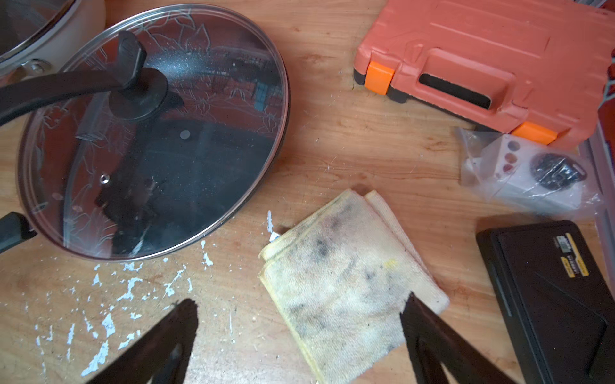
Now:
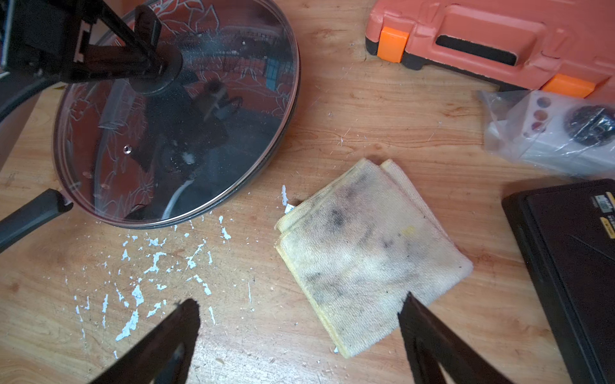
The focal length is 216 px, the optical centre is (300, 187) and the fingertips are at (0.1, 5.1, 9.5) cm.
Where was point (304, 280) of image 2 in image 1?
[287, 311]
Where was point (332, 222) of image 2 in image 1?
[316, 253]
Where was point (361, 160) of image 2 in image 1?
[347, 191]
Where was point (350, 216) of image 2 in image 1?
[335, 246]
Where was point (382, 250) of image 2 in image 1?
[364, 282]
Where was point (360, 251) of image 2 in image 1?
[344, 282]
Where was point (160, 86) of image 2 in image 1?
[143, 113]
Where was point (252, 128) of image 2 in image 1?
[240, 150]
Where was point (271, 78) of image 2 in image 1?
[260, 101]
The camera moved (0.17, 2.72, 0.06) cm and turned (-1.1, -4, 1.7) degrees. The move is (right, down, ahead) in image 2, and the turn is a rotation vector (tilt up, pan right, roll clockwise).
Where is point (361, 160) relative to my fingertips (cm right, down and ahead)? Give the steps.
In image 1: (347, 191)
Lens distortion: small, but non-square pixels can throw off triangulation
Depth ≈ 25.7 cm
Right of the camera ≈ 7.3 cm
Down from the camera ≈ -2.9 cm
Offset = (right, down, depth) - fingertips = (7.3, -2.9, 25.7) - (0.1, 5.1, 9.5) = (7.2, -8.0, 16.2) cm
Between the fingers? no
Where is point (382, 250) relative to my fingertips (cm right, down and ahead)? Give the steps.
In image 1: (364, 282)
Lens distortion: small, but non-square pixels can throw off triangulation
Depth ≈ 23.9 cm
Right of the camera ≈ 9.0 cm
Down from the camera ≈ 6.6 cm
Offset = (right, down, depth) - fingertips = (9.0, 6.6, 23.9) - (0.1, 5.1, 9.5) = (8.9, 1.5, 14.4) cm
Between the fingers? no
